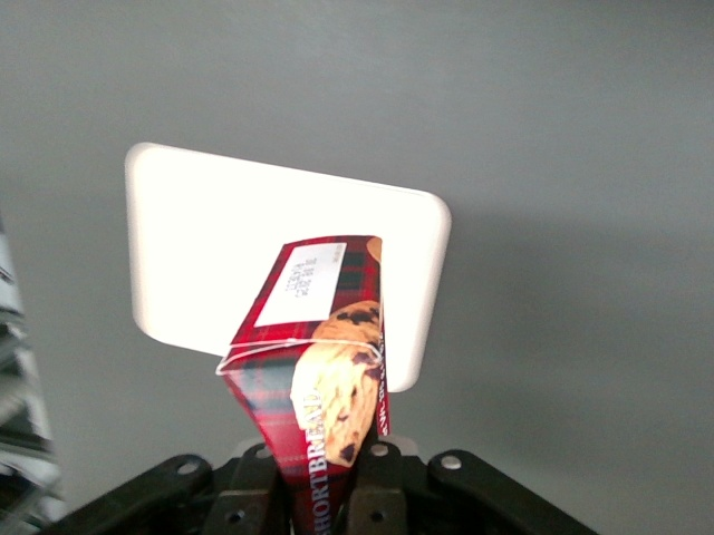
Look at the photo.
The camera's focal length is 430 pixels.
Q: What depth does the camera see the spot at (85, 451) at in inches?
A: 22.8 inches
Q: How far away does the spot at (156, 187) sit from the point where this was shot in inches?
A: 17.1 inches
Q: Locate the red cookie box with one point.
A: (325, 401)
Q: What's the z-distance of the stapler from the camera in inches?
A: not in frame
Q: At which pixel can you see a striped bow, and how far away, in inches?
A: can't see any striped bow
